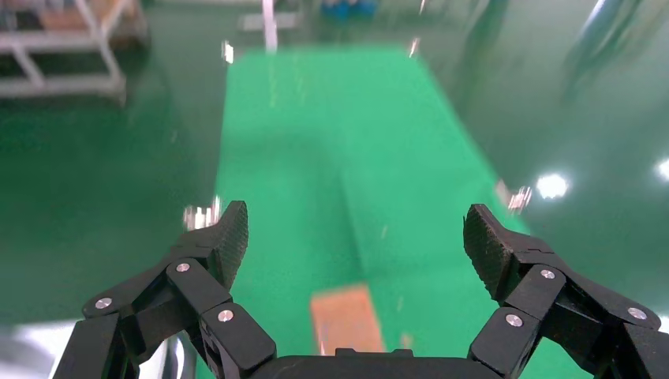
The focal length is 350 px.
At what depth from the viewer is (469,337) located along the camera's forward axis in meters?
0.540

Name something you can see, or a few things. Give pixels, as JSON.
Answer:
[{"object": "box", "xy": [348, 320]}]

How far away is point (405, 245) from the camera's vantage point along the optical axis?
0.656m
